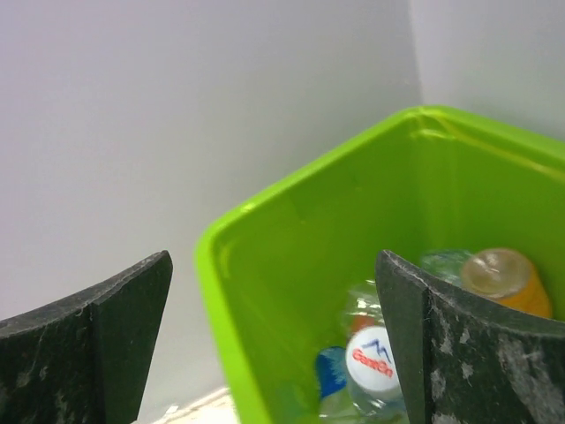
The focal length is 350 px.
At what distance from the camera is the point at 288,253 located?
0.39m

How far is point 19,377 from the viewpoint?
0.213 ft

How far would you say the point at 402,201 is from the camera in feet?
1.40

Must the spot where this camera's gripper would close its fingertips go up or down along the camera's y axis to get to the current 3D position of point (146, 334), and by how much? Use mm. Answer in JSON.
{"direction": "down", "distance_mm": 23}

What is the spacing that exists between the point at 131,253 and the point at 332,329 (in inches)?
11.07

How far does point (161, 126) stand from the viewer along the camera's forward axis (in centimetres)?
36.7

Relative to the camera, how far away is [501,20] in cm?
28.1

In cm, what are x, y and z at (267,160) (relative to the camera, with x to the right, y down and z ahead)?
(-2.2, -6.6, 42.5)

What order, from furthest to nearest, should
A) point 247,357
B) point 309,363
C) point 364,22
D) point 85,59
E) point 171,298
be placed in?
1. point 171,298
2. point 309,363
3. point 364,22
4. point 85,59
5. point 247,357

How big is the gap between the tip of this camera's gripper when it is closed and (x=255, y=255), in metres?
0.22

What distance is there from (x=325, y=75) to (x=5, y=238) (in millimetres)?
401

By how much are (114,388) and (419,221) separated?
0.42 metres

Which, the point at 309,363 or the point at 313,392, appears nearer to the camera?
the point at 313,392

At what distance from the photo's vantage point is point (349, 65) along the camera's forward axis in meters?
0.39

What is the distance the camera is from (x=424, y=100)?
17.28 inches

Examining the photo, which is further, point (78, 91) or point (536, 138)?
point (78, 91)

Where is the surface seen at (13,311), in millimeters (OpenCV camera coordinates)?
(-341, 122, 429)

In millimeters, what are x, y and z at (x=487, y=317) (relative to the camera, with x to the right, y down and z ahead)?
(45, 23, 76)

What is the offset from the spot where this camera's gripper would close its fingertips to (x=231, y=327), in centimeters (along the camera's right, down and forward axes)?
(-3.3, 6.3, 10.2)

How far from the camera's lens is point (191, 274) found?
0.48 metres

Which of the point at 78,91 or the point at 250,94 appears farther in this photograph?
the point at 250,94

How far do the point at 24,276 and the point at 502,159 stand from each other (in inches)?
20.95

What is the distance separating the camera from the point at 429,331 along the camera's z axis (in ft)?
0.31

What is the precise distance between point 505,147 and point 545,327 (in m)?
0.28

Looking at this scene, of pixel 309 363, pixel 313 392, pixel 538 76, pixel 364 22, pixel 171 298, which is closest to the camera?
pixel 538 76

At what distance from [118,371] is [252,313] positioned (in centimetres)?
23.7

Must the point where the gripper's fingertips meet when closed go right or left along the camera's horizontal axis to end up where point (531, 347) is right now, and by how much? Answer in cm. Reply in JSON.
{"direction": "right", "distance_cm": 4.5}
